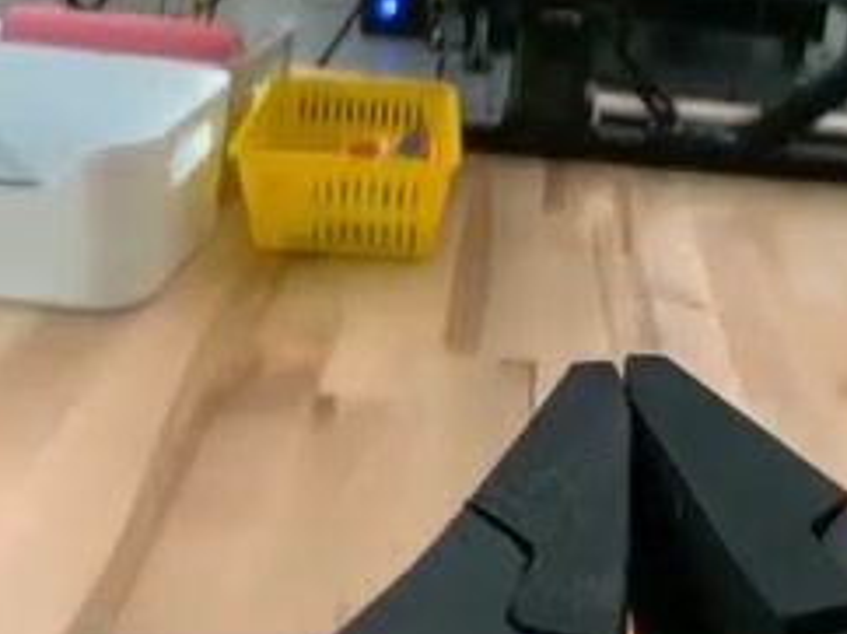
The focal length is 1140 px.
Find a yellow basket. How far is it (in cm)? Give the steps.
Location: (379, 173)
Opposite edges: (235, 158), (455, 170)
Span in pixels = √((455 − 235)² + (170 − 158)²) = 220 px
Real span ≈ 10.8 cm
Distance from the camera = focal length × real span ÷ span in pixels = 1140 × 10.8 ÷ 220 = 56.0 cm
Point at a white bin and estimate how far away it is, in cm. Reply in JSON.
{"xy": [5, 194], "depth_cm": 47.8}
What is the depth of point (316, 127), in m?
0.679
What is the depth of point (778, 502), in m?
0.075
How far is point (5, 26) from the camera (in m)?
0.643
